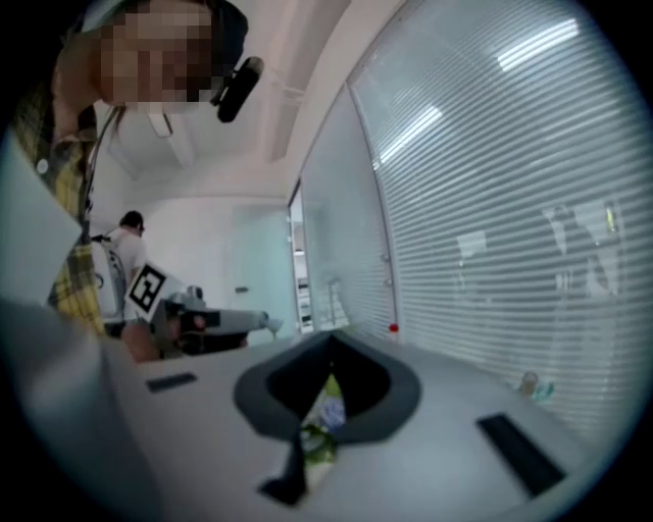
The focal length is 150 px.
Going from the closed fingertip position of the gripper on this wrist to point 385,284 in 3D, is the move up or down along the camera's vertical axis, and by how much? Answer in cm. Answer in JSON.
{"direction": "down", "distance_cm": 5.7}

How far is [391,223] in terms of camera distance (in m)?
0.558

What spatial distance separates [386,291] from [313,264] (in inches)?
33.63

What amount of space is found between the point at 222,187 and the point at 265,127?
3.870ft

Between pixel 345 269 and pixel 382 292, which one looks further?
pixel 345 269

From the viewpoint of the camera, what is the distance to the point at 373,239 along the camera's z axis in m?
0.650

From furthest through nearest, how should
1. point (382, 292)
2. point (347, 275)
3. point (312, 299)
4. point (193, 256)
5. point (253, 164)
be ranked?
point (253, 164)
point (193, 256)
point (312, 299)
point (347, 275)
point (382, 292)

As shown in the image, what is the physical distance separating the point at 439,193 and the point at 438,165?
0.283 ft

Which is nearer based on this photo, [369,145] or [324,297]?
[369,145]

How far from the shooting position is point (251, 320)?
17.5 cm

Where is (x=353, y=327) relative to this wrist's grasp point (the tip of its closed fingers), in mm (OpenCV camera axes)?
(141, 345, 711)

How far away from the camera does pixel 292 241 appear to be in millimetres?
2402

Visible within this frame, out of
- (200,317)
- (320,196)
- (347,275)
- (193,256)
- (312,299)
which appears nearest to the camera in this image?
(200,317)

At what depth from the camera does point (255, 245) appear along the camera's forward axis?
7.133 feet

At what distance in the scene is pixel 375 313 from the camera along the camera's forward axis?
64.7 cm

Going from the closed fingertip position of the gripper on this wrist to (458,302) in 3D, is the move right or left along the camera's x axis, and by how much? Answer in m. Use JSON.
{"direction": "right", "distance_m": 0.353}

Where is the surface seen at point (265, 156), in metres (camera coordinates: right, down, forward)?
(-1.187, -1.877, 2.426)

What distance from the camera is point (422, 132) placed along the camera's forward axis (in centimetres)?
37.7

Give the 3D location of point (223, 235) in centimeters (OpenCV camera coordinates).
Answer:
(-157.4, -33.6, 200.9)

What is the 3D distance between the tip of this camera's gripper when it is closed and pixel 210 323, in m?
0.144

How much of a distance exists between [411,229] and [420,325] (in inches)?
12.72

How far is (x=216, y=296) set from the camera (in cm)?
186.7

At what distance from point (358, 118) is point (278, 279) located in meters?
2.127

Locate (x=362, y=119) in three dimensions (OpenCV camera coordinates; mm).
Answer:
(174, -729, 641)

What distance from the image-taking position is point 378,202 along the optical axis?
613 mm

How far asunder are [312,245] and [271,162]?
2249mm

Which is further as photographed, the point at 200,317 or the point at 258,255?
the point at 258,255
